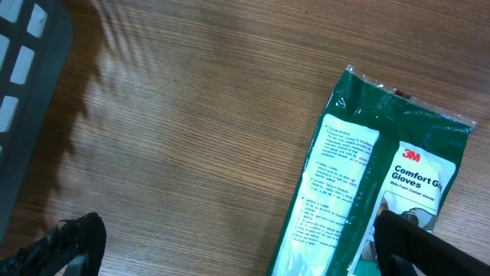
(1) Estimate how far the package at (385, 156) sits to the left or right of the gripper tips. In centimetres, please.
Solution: 12.6 right
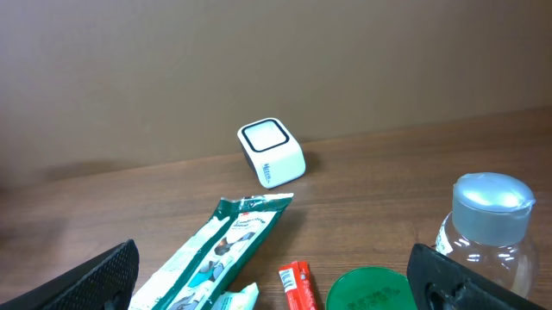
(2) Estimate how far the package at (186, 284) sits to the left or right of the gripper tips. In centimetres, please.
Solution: 9.4 left
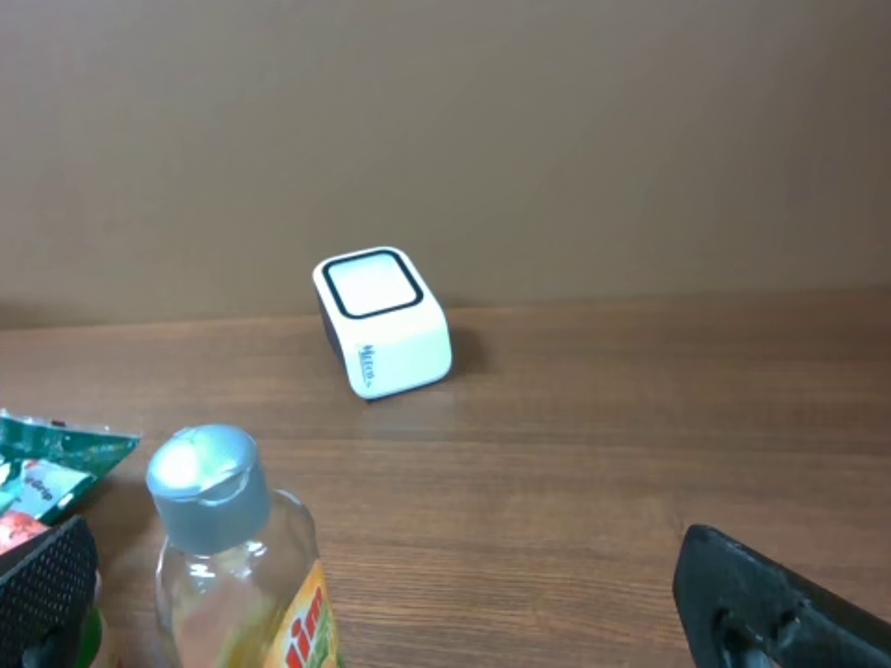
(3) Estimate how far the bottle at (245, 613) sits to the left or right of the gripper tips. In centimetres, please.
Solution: 4.1 left
